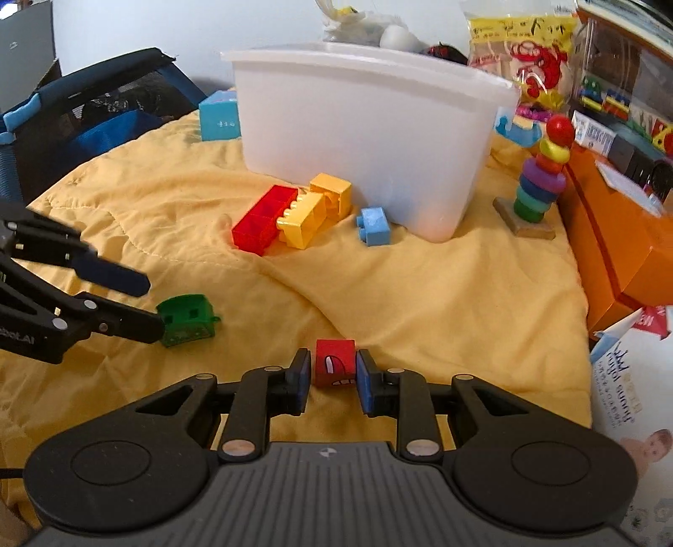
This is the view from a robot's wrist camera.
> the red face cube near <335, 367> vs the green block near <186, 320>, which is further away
green block
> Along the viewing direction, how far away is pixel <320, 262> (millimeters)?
234
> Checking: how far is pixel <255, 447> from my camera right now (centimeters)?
5.5
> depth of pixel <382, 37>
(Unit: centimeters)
53.1
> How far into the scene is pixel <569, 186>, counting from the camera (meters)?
0.328
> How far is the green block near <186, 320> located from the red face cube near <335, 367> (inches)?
3.7
